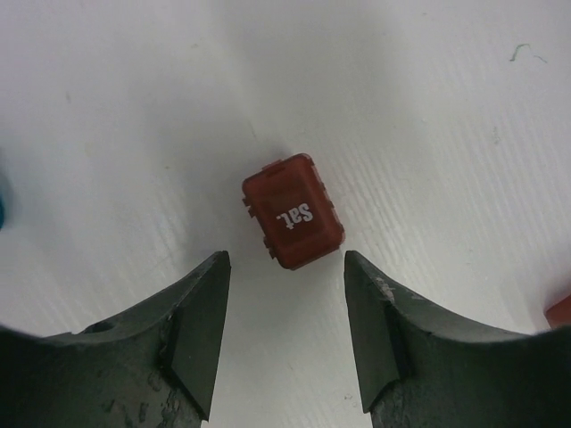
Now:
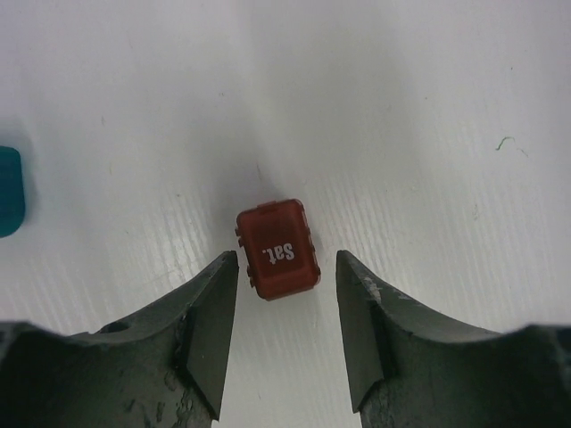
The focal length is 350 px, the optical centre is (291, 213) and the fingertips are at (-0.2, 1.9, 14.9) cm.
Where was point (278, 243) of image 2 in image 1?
[293, 205]
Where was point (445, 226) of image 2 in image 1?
[464, 156]
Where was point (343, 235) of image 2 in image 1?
[355, 184]
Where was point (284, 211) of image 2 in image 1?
[292, 169]
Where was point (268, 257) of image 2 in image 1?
[285, 222]
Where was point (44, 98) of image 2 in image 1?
out of view
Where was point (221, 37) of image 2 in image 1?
out of view
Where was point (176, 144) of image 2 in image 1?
[153, 113]
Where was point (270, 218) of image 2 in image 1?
[279, 179]
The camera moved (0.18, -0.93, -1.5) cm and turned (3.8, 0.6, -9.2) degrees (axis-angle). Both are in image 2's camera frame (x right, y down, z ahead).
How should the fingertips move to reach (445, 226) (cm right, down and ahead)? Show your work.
Same point in image 1: (464, 156)
Lens distortion: small
Without the rotation = (464, 156) rotated by (-3.8, -0.6, 9.2) degrees = (463, 207)
Shift in y = 207 − 226 = -19 px
Pixels from centre = 207 − 213 = -6 px
Depth = (focal length × move down − pixels from centre × move ahead) / shift = (350 × (-0.93) − (-6) × (-1.5)) / (-19) = (-325.5 − 9) / (-19) = -334.5 / (-19) = 17.6 cm
Right of the camera = (x − centre x) × depth / focal length = (445 − 291) × 17.6 / 350 = 7.7 cm
Down from the camera = (y − centre y) × depth / focal length = (226 − 213) × 17.6 / 350 = 0.7 cm
Offset = (right, down, depth) − fingertips = (7.7, 0.7, 17.6) − (-0.2, 1.9, 14.9) = (7.9, -1.2, 2.7) cm
Between the fingers? no
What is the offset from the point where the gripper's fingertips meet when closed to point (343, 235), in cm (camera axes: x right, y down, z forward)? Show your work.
Same point in image 1: (355, 184)
Lens distortion: small
Without the rotation = (355, 184) rotated by (-3.8, -0.6, 9.2) degrees = (353, 217)
Shift in y = 217 − 235 = -18 px
Pixels from centre = 217 − 213 = 4 px
Depth = (focal length × move down − pixels from centre × move ahead) / shift = (350 × (-0.93) − 4 × (-1.5)) / (-18) = (-325.5 − (-6)) / (-18) = -319.5 / (-18) = 17.8 cm
Right of the camera = (x − centre x) × depth / focal length = (343 − 291) × 17.8 / 350 = 2.6 cm
Down from the camera = (y − centre y) × depth / focal length = (235 − 213) × 17.8 / 350 = 1.1 cm
Offset = (right, down, depth) − fingertips = (2.6, 1.1, 17.8) − (-0.2, 1.9, 14.9) = (2.8, -0.8, 2.9) cm
Between the fingers? no
